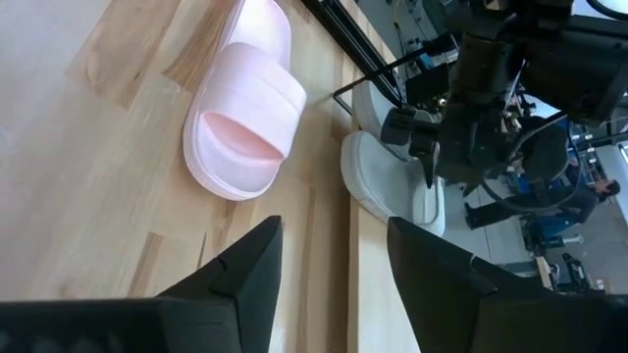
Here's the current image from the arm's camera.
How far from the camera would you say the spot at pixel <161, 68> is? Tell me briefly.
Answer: 0.265 meters.
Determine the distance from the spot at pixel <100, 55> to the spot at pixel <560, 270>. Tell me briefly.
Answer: I get 3.328 meters.
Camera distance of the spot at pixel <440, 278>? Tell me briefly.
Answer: About 0.071 meters from the camera.
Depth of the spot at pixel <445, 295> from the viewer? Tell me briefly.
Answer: 0.069 meters from the camera.
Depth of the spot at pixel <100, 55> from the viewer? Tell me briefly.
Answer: Looks like 0.228 meters.
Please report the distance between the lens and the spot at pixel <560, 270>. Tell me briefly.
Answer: Somewhere near 2.583 meters.
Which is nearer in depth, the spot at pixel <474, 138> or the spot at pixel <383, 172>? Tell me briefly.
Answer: I'd say the spot at pixel <474, 138>.
